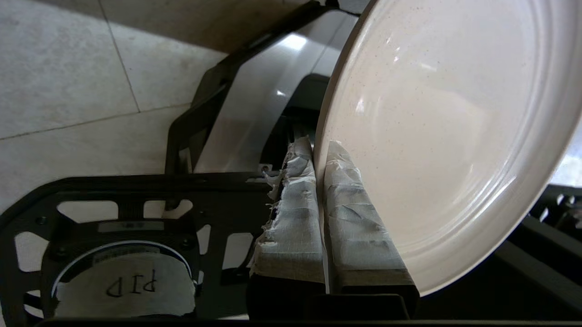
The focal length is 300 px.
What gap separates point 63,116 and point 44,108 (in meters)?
0.032

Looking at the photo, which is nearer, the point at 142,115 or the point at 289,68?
the point at 289,68

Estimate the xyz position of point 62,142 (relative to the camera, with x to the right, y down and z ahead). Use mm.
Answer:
(-465, -52, 594)

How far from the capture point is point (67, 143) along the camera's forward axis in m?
0.599

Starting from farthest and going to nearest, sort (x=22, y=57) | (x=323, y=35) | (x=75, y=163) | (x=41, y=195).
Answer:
(x=75, y=163), (x=22, y=57), (x=323, y=35), (x=41, y=195)

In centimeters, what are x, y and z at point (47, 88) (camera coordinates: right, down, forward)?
(-44.7, -14.7, 53.8)

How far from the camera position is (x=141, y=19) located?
20.99 inches

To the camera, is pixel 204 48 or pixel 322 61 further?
pixel 204 48

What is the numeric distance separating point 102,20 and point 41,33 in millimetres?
98

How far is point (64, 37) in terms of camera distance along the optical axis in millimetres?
507

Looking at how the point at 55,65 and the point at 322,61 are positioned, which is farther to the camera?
the point at 55,65

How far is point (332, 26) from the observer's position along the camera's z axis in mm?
416

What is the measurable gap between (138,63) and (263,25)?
0.862 ft

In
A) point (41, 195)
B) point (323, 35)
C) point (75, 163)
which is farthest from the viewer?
point (75, 163)

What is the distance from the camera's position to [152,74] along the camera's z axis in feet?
1.929

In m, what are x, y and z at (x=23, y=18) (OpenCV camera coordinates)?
(-0.434, -0.244, 0.477)

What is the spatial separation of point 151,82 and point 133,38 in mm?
85

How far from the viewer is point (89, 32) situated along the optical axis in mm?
516

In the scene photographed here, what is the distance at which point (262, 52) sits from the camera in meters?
0.405

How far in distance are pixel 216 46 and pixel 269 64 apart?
24.8cm

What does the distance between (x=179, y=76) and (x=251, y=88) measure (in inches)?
10.27

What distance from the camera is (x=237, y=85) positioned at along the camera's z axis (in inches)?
16.53

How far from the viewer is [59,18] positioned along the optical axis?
492mm
